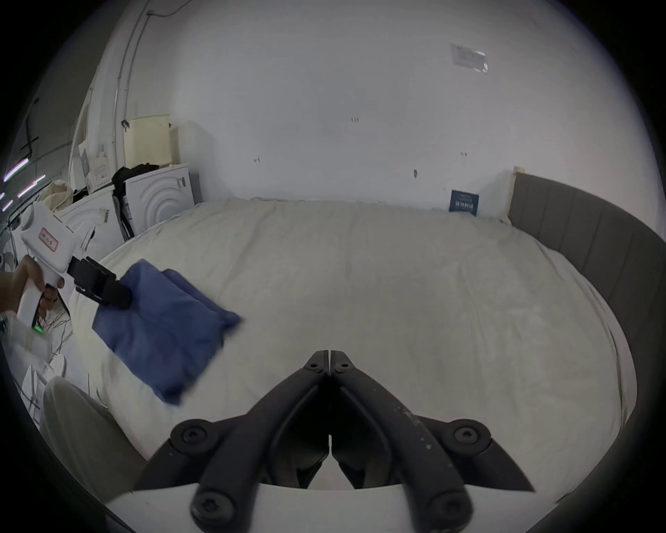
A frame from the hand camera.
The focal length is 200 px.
For this image, is the surface at (308, 146) less than 40cm away from the camera? (yes/no)
=> no
what depth is the surface at (275, 209) at
=> 84.1cm
am i right that the surface at (198, 245) is further from camera than the surface at (260, 366)
(yes/no)
=> yes
Is the surface at (456, 215) or is the surface at (286, 136) the farther one from the camera?
=> the surface at (286, 136)
